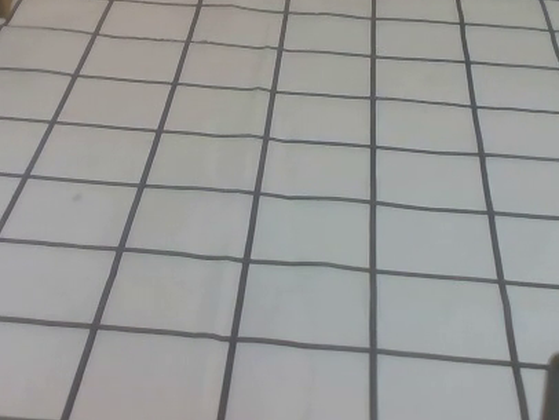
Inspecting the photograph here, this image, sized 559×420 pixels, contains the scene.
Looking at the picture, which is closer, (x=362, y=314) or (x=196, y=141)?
(x=362, y=314)

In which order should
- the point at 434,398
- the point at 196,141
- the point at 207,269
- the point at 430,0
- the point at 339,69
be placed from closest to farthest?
the point at 434,398, the point at 207,269, the point at 196,141, the point at 339,69, the point at 430,0

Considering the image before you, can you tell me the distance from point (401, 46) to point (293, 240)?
0.155m

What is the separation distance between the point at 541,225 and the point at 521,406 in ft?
0.296

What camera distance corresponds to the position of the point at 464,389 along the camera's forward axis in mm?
263

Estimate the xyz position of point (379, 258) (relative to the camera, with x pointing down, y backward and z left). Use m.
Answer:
(0.018, -0.307, -0.037)

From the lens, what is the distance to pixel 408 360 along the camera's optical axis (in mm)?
271

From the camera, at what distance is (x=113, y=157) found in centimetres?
34.6

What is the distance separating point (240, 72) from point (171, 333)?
164 millimetres

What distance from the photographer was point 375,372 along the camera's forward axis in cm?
26.7

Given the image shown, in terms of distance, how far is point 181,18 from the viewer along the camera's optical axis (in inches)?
17.15

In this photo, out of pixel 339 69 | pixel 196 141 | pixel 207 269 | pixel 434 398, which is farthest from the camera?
pixel 339 69

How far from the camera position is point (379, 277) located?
300 mm

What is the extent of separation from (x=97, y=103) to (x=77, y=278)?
10.9 cm

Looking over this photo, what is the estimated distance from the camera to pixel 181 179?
338 mm

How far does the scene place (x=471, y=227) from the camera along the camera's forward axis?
0.322m

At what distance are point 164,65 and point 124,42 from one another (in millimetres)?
30

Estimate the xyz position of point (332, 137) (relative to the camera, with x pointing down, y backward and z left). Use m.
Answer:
(-0.032, -0.364, -0.023)

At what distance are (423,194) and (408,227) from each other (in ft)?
0.072

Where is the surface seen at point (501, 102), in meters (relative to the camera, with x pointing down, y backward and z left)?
(-0.050, -0.389, -0.103)

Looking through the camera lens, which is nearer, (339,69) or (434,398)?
(434,398)

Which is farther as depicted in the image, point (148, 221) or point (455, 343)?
point (148, 221)

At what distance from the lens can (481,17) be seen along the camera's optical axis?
0.449m
